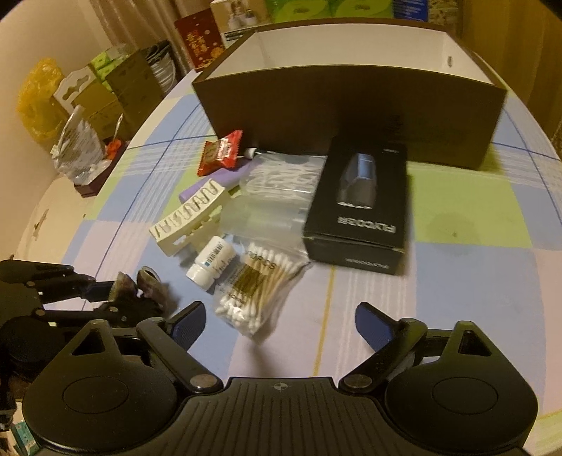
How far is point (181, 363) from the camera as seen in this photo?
0.07 meters

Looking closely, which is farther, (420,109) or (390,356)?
(420,109)

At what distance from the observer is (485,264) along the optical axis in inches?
7.48

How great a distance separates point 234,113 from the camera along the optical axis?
10.80 inches

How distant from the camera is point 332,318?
20.4 centimetres

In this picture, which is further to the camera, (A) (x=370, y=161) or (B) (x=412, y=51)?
(B) (x=412, y=51)

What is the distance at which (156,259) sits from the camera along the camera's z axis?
275mm

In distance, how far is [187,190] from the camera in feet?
0.91

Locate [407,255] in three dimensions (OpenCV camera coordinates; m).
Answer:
(0.114, 0.011, 0.216)

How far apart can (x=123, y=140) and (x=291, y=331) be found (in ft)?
4.05

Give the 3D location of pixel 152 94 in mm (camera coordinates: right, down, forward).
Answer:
(-679, -798, 1120)

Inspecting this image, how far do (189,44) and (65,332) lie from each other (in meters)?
0.66

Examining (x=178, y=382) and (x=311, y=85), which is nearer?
(x=178, y=382)

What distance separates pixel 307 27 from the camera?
33.4cm

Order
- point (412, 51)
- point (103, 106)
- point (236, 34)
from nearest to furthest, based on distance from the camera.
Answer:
point (412, 51)
point (236, 34)
point (103, 106)

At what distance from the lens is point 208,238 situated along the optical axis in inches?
10.30

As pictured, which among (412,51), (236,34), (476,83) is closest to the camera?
(476,83)

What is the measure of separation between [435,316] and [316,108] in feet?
0.75

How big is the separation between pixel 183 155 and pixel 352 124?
0.25 metres

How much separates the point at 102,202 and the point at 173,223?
24.4 centimetres

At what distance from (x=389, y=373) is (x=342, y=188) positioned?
17.6 centimetres

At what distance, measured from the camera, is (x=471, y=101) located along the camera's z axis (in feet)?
0.58

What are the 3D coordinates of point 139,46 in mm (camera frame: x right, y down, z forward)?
(-979, -1376, 1242)
